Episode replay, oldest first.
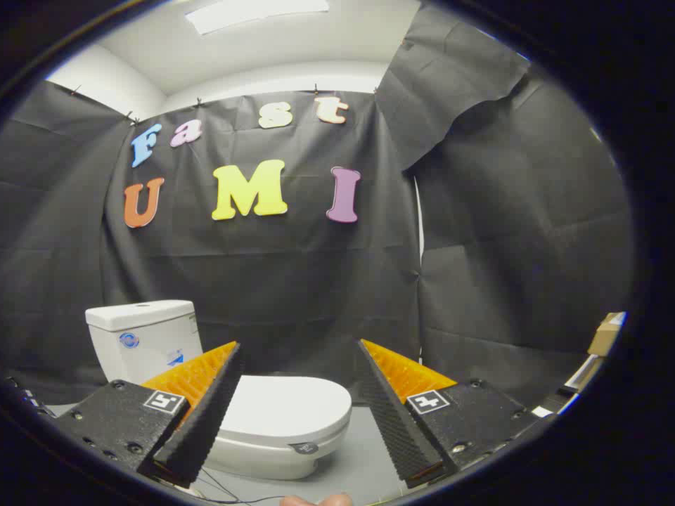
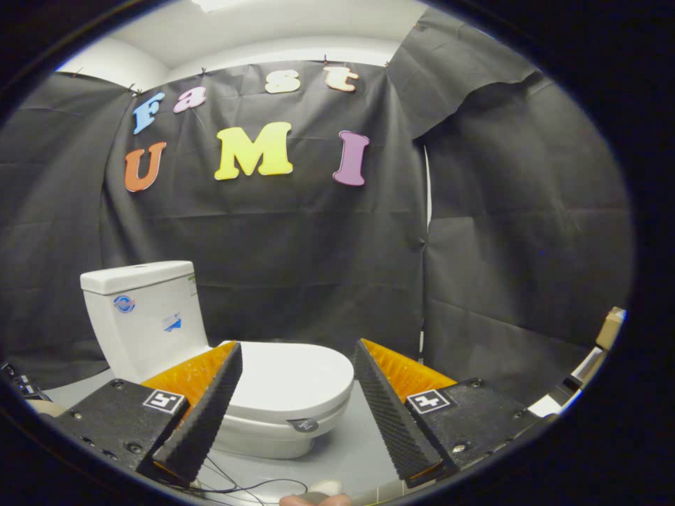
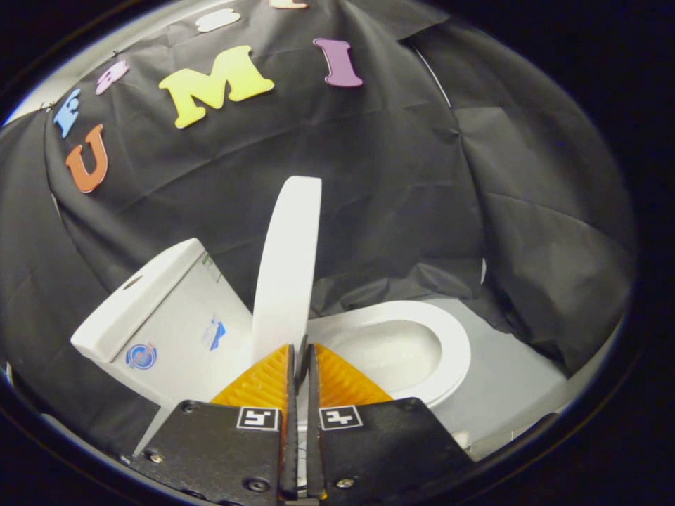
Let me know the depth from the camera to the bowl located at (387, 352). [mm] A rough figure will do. 503 mm
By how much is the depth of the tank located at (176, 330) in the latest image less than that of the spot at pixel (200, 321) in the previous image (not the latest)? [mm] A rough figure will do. 344 mm
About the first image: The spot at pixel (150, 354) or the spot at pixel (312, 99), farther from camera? the spot at pixel (312, 99)
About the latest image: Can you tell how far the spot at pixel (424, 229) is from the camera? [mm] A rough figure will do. 966 mm
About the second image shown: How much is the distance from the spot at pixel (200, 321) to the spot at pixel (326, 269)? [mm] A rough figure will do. 650 mm
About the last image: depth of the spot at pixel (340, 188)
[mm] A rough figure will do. 871 mm
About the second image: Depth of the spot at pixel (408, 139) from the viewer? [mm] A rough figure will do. 908 mm
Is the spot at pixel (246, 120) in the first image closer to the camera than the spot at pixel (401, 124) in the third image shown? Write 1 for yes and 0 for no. 0
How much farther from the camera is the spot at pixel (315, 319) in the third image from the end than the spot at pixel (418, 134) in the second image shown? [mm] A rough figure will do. 229 mm
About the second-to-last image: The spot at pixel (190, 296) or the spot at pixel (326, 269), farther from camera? the spot at pixel (326, 269)
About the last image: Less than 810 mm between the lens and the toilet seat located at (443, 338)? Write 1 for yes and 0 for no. 1
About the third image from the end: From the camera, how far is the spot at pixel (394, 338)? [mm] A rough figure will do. 1011 mm
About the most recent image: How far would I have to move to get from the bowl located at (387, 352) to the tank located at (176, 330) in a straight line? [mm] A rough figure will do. 470 mm
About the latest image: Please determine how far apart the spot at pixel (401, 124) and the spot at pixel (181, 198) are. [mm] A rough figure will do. 945 mm
